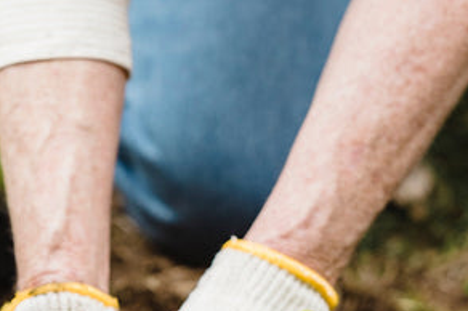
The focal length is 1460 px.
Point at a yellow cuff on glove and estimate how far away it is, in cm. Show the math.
Pixel: (60, 289)
Opposite edges: (2, 306), (112, 295)
Span in pixels = √((112 - 2)² + (306 - 295)²) = 111 px
Physical span ≈ 6.4 cm
Depth = focal length × physical span / span in pixels = 1460 × 6.4 / 111 = 84.2 cm
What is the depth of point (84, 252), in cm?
84.8
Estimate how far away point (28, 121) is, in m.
0.86
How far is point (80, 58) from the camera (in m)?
0.86
